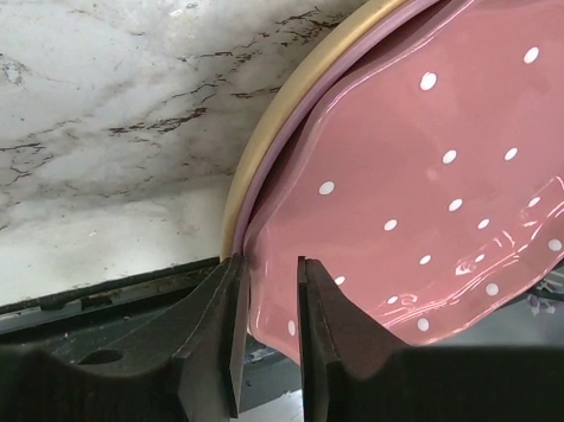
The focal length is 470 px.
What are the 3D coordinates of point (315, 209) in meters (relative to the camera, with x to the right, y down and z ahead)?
(0.012, -0.001, 0.169)

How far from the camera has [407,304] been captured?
0.244 meters

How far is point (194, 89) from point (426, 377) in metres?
0.130

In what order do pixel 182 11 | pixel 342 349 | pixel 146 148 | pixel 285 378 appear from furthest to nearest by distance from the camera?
1. pixel 285 378
2. pixel 146 148
3. pixel 182 11
4. pixel 342 349

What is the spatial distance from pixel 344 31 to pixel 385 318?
0.160 metres

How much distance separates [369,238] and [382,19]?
9.4 centimetres

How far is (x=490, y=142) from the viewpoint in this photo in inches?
7.22

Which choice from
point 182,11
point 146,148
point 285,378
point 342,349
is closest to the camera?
point 342,349

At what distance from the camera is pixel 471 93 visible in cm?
16.1

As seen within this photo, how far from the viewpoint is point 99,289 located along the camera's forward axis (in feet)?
0.616

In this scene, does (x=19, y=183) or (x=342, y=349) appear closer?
(x=342, y=349)

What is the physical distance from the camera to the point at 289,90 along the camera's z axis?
0.133 m

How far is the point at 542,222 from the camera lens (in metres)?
0.240

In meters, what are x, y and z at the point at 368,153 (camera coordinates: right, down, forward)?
(0.030, -0.020, 0.161)

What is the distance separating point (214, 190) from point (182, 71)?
50mm

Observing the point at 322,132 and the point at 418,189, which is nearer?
the point at 322,132

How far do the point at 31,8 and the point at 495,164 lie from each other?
174 millimetres

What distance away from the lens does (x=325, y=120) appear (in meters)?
0.133

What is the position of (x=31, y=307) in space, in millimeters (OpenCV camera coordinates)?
(-95, 37, 177)

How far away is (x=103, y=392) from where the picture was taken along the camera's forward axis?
44 millimetres

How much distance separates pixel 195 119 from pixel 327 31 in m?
0.053

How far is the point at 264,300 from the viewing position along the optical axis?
18.0 cm
